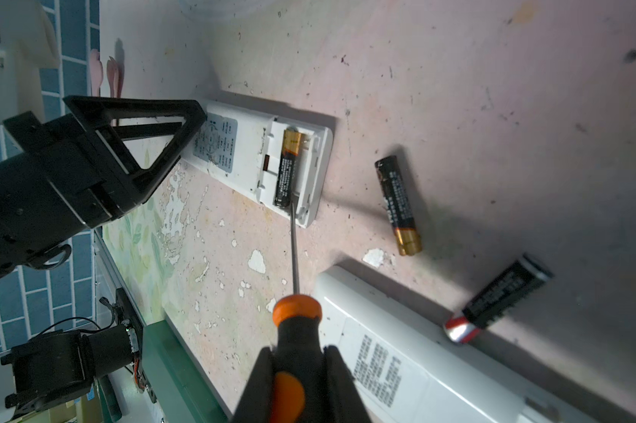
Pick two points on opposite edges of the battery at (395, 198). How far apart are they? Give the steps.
Real size ≈ 4.3 cm
Edges: (383, 158), (412, 254)
Size in the image = sqrt((412 - 383)^2 + (254 - 158)^2) = 100 px
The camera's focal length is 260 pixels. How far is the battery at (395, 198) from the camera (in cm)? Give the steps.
Depth = focal length * real size / size in the image = 260 * 4.3 / 100 = 11.2 cm
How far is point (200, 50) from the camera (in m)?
0.229
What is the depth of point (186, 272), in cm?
29.1
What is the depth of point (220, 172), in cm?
19.4
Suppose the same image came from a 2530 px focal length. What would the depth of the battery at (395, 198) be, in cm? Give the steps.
Depth = focal length * real size / size in the image = 2530 * 4.3 / 100 = 108.8 cm
